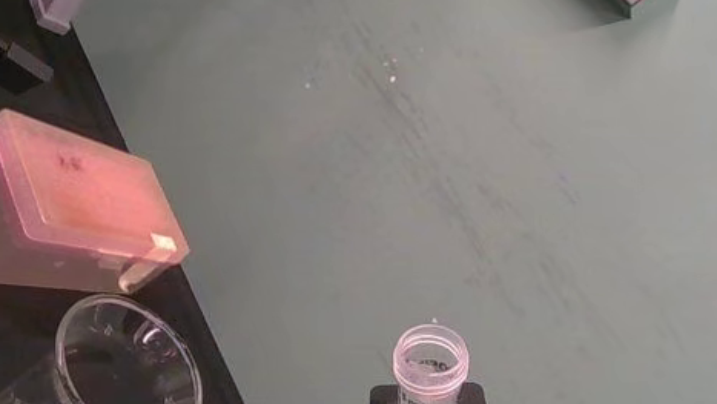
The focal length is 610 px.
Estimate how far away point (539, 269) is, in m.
0.731
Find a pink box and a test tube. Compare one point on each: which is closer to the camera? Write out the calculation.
Pink box: pixel (59, 211), depth ≈ 32.2 cm
Test tube: pixel (432, 357), depth ≈ 14.7 cm
Depths: 14.7 < 32.2
Answer: test tube
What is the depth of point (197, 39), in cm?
98.6
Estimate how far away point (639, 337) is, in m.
0.675
